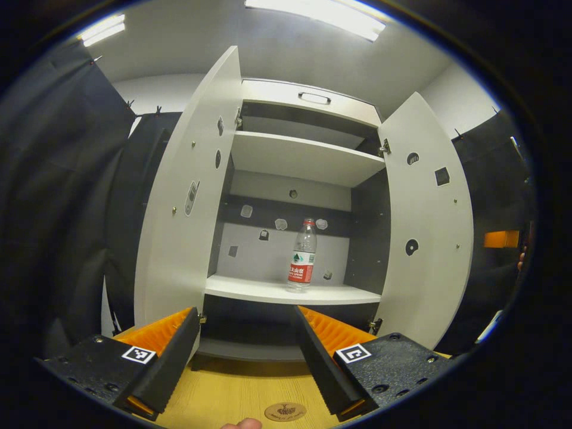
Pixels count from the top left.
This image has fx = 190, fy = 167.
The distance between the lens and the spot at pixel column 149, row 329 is 7.6 centimetres.
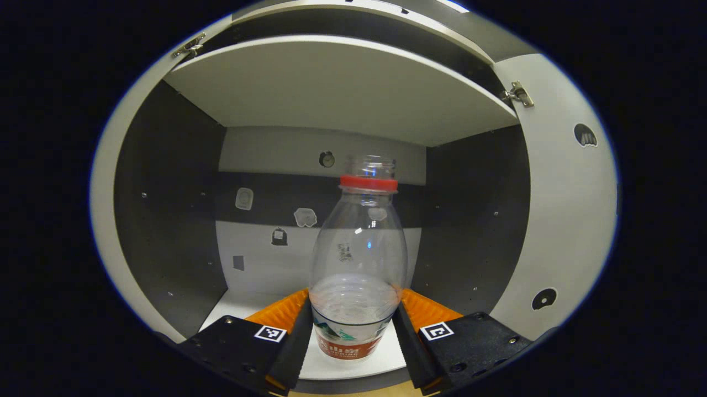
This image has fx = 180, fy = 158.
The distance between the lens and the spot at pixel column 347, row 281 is 9.1 centimetres.
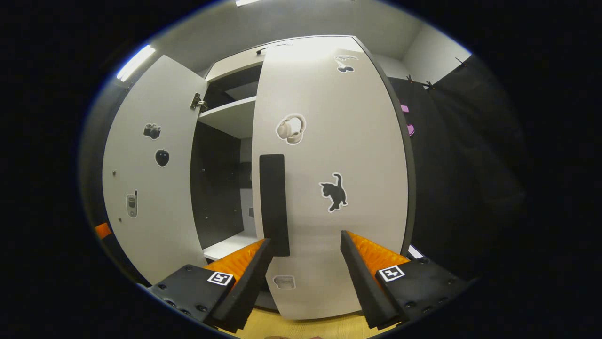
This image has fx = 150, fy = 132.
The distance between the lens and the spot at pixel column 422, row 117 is 60.1 centimetres.
